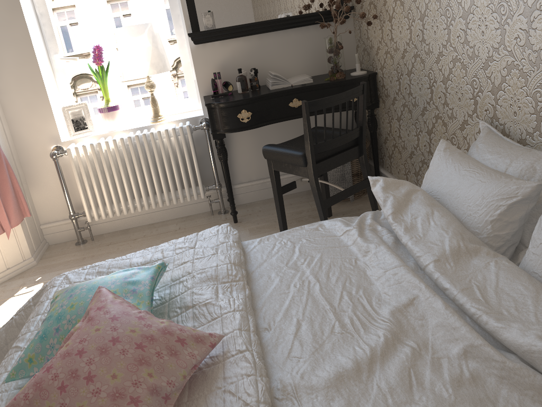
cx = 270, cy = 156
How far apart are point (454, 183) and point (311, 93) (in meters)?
1.44

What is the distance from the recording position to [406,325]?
115 centimetres

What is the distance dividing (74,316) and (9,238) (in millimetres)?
1996

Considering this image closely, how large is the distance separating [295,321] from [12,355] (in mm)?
780

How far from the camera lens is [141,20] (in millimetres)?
3217

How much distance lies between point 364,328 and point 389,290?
15 centimetres

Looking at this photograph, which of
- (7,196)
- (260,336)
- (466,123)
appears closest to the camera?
(260,336)

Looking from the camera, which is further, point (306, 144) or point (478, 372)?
point (306, 144)

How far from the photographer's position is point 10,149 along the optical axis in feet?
9.81

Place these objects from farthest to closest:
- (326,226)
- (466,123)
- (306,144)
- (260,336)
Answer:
(306,144), (466,123), (326,226), (260,336)

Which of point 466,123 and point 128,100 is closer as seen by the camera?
point 466,123

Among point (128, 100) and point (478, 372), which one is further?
point (128, 100)

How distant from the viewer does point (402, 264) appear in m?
1.34

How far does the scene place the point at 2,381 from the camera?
1181 mm

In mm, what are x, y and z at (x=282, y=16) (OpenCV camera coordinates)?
(76, -933, 3112)

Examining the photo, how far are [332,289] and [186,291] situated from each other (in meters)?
0.43

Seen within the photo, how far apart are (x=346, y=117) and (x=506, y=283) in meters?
1.37

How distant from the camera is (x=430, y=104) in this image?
2.35 m

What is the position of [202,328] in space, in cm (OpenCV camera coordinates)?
(-18, 45, 122)

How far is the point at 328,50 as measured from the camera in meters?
2.97

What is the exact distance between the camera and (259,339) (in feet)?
3.95

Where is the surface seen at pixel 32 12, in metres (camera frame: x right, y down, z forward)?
(-1.55, -0.93, 3.03)

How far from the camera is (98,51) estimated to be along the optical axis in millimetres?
3074
